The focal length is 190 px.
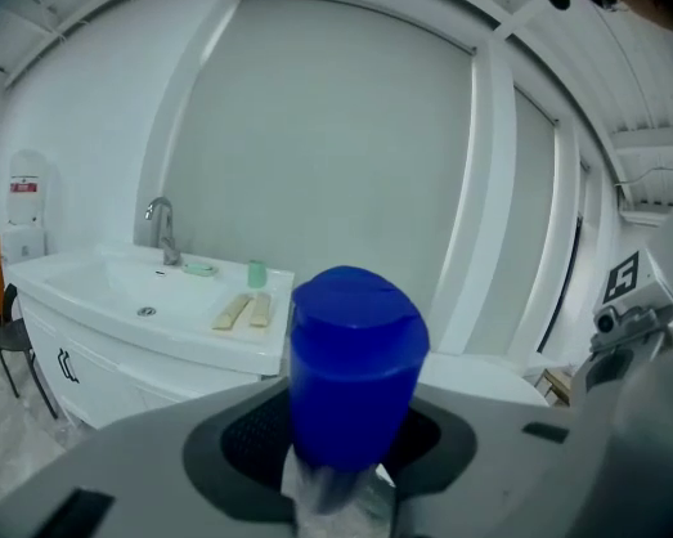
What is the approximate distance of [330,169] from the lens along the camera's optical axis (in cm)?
87.6

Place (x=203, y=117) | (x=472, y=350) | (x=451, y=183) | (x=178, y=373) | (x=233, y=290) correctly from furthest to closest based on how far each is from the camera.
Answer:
(x=472, y=350), (x=451, y=183), (x=203, y=117), (x=233, y=290), (x=178, y=373)

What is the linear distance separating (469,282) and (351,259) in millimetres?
628

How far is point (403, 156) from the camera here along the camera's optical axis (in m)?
0.910

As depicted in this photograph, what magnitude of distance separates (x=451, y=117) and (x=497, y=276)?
1.036 metres

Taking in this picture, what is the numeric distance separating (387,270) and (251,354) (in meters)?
0.836

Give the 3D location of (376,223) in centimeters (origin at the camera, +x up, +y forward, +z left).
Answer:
(22.9, 95.6, -20.0)

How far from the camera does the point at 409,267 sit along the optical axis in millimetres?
1028

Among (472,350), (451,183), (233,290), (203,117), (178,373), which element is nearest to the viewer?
(178,373)

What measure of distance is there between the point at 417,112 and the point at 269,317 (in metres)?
1.225

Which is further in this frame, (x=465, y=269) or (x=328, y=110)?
(x=465, y=269)

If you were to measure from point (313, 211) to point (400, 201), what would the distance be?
1.467 ft

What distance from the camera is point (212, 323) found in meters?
0.373

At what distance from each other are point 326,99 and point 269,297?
976mm

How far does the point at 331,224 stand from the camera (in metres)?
0.926

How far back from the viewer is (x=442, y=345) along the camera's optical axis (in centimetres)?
96.0

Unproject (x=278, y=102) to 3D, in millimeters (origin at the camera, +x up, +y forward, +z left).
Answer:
(827, 775, 273)

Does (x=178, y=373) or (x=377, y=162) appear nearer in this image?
(x=178, y=373)

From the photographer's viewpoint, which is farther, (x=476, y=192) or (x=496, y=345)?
(x=496, y=345)

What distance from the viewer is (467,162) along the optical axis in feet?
3.150

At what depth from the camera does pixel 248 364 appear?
11.95 inches

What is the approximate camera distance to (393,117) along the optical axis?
2.834ft

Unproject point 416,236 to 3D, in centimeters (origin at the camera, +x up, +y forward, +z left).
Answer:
(17.8, 100.1, -42.6)
